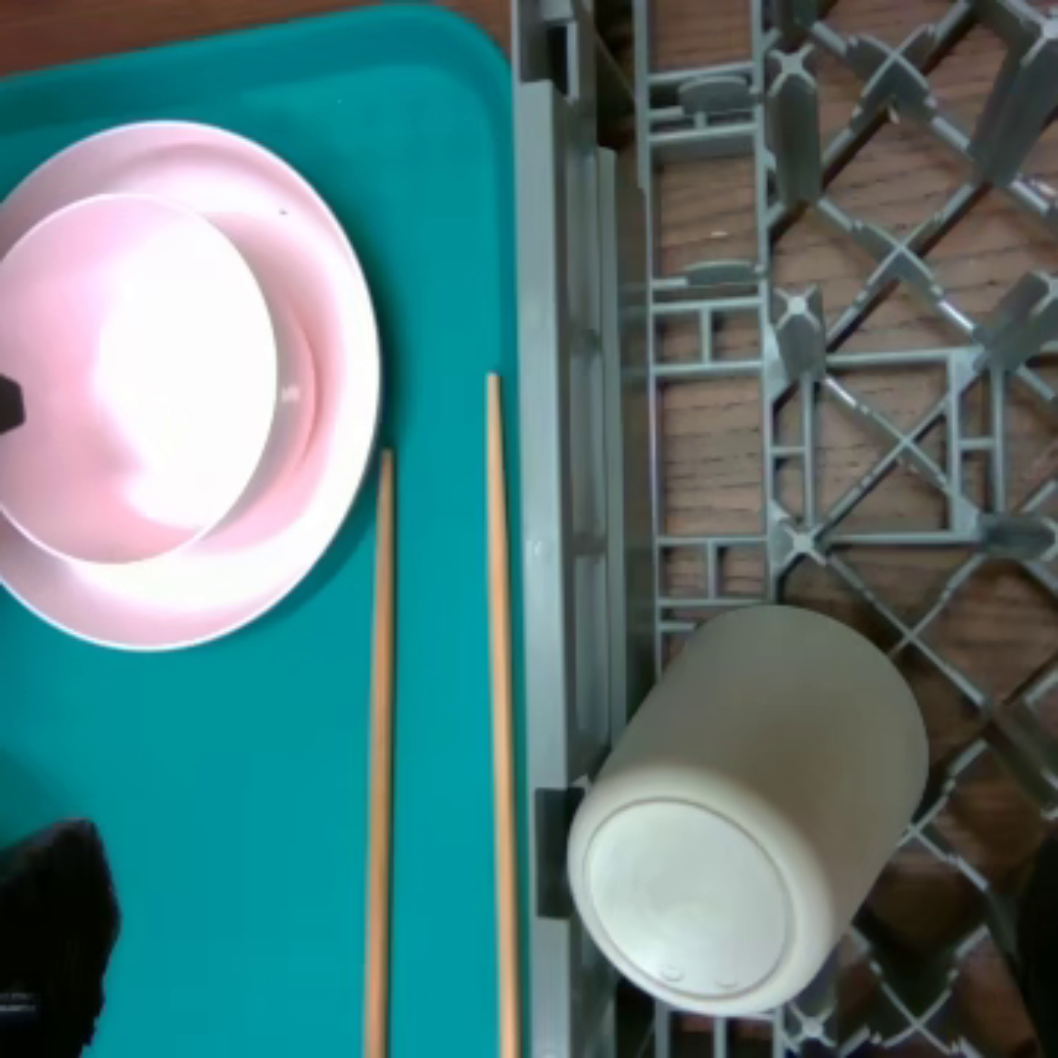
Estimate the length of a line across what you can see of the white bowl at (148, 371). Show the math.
True size: about 12.2 cm
Edges: (97, 563), (141, 198)
Size in pixels = sqrt((141 - 97)^2 + (563 - 198)^2) = 368 px
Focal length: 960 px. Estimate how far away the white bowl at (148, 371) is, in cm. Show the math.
Distance from the camera = focal length * true size / size in pixels = 960 * 12.2 / 368 = 31.8 cm
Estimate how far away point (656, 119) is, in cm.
28.7
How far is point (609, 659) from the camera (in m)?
0.250
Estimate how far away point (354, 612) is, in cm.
33.1
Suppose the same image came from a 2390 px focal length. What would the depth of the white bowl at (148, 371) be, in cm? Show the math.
Distance from the camera = focal length * true size / size in pixels = 2390 * 12.2 / 368 = 79.2 cm
